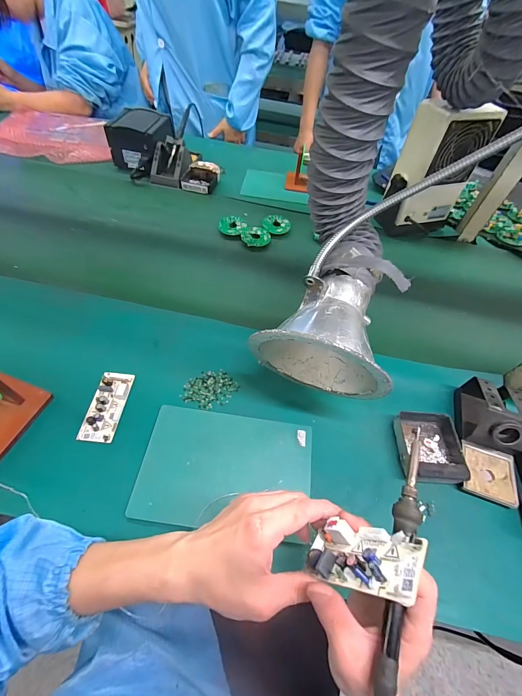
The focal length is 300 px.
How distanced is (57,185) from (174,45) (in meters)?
0.547

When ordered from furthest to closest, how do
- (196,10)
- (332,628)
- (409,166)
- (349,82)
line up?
(196,10)
(409,166)
(349,82)
(332,628)

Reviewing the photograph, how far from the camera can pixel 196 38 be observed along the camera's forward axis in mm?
831

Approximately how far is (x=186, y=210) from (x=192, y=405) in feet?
1.649

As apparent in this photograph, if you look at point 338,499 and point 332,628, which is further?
point 338,499

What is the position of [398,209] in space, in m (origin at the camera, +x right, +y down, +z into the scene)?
(0.315, -0.316, 0.694)

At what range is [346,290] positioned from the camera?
0.374 m

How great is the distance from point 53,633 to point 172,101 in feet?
4.093

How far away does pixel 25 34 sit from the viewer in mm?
1022

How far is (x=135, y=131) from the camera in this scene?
0.737 meters

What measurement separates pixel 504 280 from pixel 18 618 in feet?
2.905

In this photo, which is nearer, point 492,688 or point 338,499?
point 338,499

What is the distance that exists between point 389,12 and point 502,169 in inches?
21.68

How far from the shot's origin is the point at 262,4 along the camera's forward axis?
776 millimetres

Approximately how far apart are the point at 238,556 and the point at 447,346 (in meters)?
0.567

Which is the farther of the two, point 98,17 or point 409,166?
point 98,17

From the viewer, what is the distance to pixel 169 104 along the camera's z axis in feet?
3.188

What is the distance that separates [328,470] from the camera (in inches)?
16.11

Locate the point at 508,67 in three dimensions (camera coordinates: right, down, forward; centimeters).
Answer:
(36.4, -41.3, 44.7)

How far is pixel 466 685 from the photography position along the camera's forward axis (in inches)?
31.42

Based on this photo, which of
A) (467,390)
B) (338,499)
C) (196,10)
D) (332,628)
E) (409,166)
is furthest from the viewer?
(196,10)

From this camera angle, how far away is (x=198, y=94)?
3.064 feet

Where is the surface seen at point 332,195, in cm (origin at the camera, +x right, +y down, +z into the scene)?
(9.4, -20.0, 39.9)
